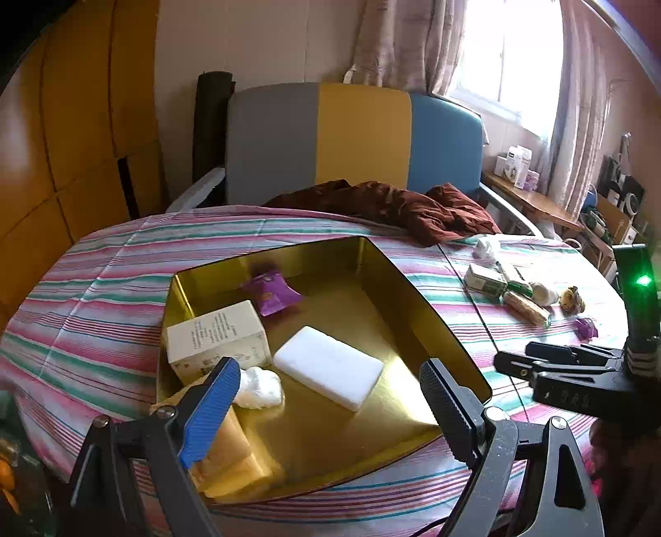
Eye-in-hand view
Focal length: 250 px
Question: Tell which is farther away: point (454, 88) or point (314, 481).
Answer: Depth comparison of point (454, 88) and point (314, 481): the farther is point (454, 88).

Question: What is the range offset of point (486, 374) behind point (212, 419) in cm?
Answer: The depth gap between point (212, 419) and the farther point (486, 374) is 16.4 centimeters.

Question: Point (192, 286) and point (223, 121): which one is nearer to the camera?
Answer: Of point (192, 286) and point (223, 121), the one in front from the camera's view is point (192, 286).

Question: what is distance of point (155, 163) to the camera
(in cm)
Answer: From the viewpoint of this photo, point (155, 163) is 99.0 centimeters away.

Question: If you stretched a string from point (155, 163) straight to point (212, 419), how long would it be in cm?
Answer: In the real scene, point (155, 163) and point (212, 419) are separated by 144.9 centimeters, point to point.

